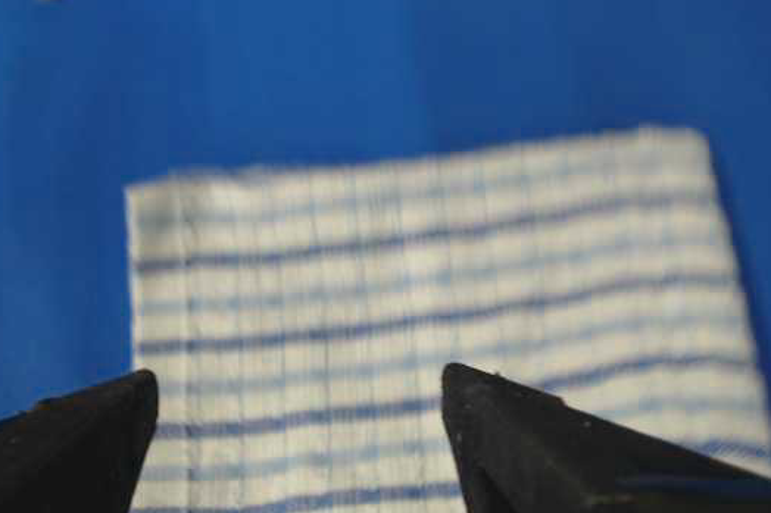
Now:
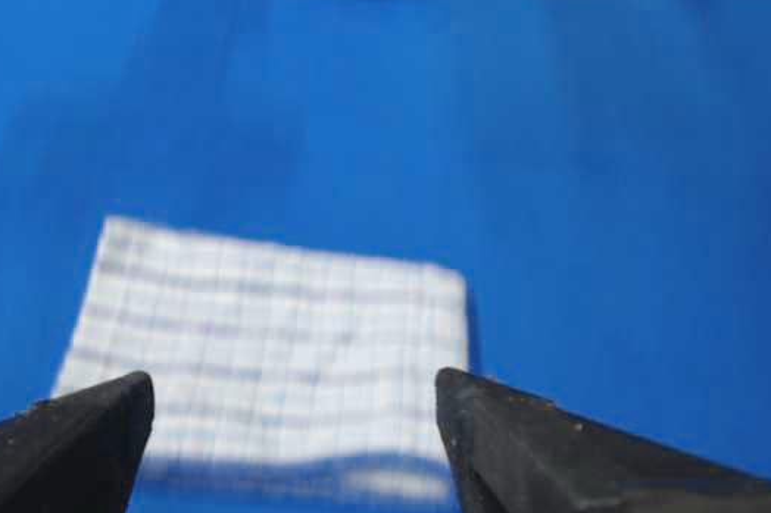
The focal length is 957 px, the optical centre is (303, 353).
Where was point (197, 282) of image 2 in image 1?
[289, 255]
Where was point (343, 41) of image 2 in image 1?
out of view
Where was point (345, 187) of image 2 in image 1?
[471, 10]
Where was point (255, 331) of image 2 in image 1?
[395, 321]
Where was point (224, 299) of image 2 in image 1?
[335, 274]
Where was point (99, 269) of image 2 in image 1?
[138, 269]
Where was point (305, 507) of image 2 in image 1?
out of view
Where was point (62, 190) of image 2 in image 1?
[58, 128]
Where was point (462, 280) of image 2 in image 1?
[700, 144]
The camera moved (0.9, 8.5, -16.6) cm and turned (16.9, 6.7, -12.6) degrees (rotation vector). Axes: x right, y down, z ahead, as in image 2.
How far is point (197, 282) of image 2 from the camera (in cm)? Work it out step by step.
Same point in image 1: (289, 255)
Lens distortion: small
With the camera's turn undone = (289, 255) rotated by (-16.9, -6.7, 12.6) degrees = (166, 525)
Parallax in y = 525 - 282 = 243 px
Pixels from centre = 525 - 353 = 172 px
Depth = (focal length * move down - pixels from centre * move ahead) / parallax = (957 * 8.5 - 172 * (-16.6)) / 243 = (8134.5 - (-2855.2)) / 243 = 10989.7 / 243 = 45.2 cm
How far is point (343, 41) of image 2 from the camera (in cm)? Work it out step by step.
Same point in image 1: out of view, so can't triangulate
Depth by eye ~ 63.5 cm
